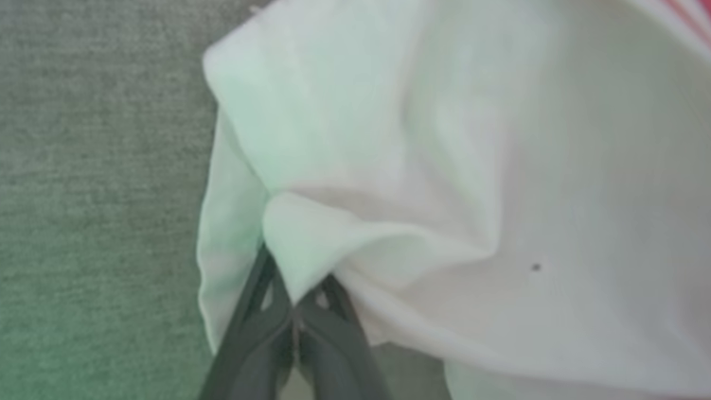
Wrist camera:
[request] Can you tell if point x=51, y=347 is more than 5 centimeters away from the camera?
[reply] yes
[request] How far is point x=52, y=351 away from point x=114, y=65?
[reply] Looks like 5.7 centimeters.
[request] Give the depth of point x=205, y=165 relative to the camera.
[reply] The depth is 9.2 centimeters.
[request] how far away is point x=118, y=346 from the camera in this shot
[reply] I'd say 9.2 centimeters.
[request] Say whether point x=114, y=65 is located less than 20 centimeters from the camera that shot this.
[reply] yes
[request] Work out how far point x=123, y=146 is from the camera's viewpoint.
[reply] About 8.4 centimeters.
